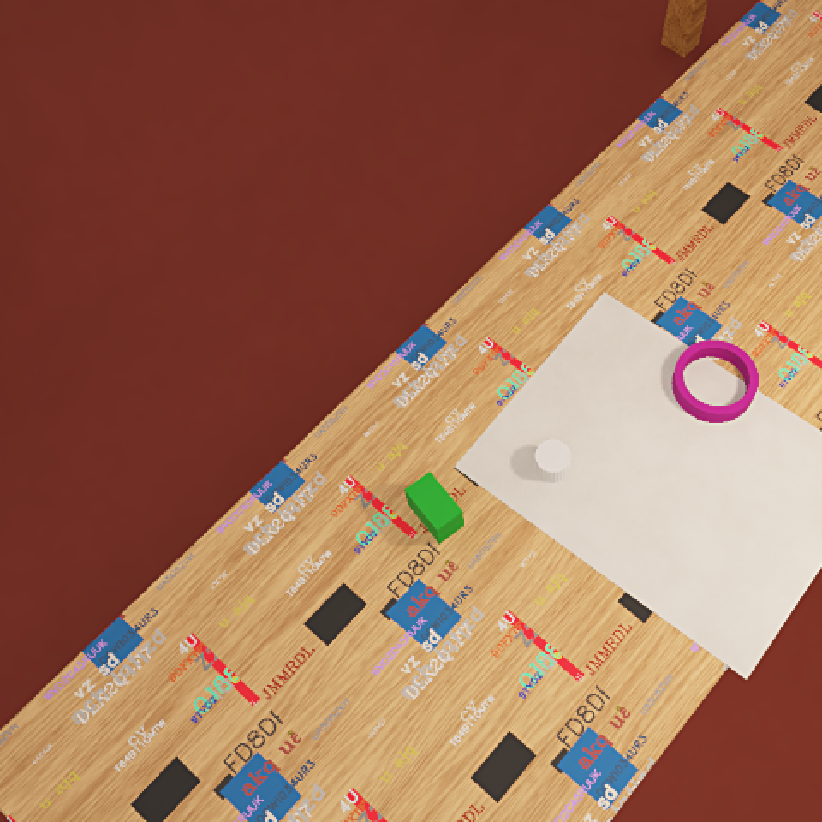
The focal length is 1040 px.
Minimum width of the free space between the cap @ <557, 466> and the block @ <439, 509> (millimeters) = 100
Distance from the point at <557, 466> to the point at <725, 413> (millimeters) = 202
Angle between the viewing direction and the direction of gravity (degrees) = 26
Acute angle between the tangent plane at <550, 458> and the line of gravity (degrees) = 90
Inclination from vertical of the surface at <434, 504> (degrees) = 90
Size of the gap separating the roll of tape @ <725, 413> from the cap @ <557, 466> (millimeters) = 147
